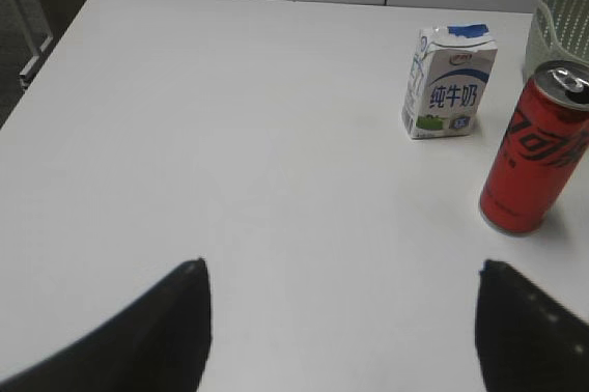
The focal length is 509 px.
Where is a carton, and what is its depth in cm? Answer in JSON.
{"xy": [448, 84], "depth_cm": 45.7}
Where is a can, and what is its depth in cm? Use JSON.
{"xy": [539, 163], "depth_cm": 36.7}
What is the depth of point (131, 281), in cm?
37.5
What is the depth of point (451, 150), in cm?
49.0
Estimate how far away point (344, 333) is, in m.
0.35
